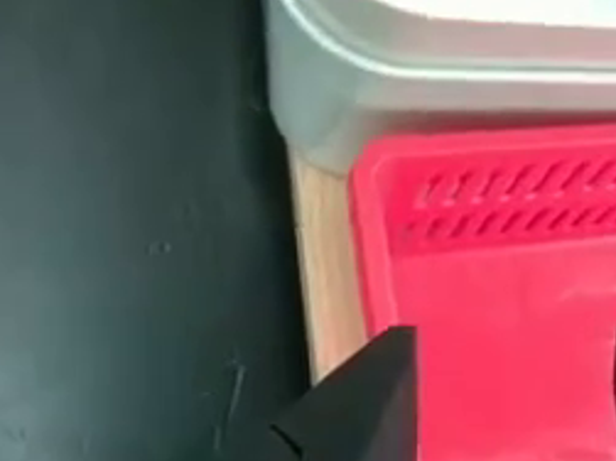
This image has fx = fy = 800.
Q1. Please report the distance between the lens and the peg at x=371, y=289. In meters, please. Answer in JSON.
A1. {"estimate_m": null}

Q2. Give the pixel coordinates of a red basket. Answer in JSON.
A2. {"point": [541, 373]}

